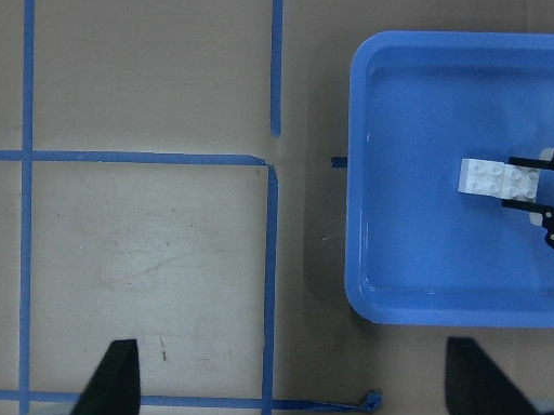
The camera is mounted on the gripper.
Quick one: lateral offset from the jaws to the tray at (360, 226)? The sideways correction needed to align the end effector with the tray is 3.2 inches to the right.
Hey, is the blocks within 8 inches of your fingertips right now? No.
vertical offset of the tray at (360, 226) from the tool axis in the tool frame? In the end effector's frame, the vertical correction needed to align with the tray at (360, 226) is 1.3 inches down.
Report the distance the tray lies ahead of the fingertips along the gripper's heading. The gripper's remaining advance to be level with the tray is 11.5 inches.
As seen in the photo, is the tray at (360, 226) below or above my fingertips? In the photo, the tray at (360, 226) is above the fingertips.
